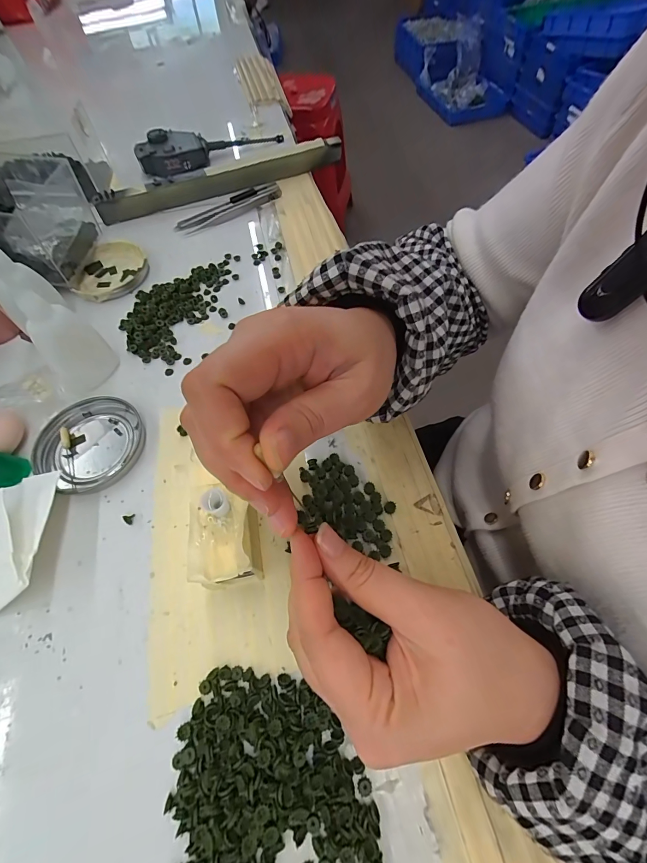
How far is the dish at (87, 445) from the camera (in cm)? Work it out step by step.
Edges: (34, 445), (144, 445)
Actual size ~ 8.5 cm
Apparent size = 144 - 34 = 110 px
Focal length ~ 360 px
Distance = focal length * actual size / apparent size = 360 * 8.5 / 110 = 27.8 cm
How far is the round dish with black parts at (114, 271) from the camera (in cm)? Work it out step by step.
Edges: (73, 278), (146, 278)
Actual size ~ 7.5 cm
Apparent size = 146 - 73 = 73 px
Distance = focal length * actual size / apparent size = 360 * 7.5 / 73 = 37.0 cm
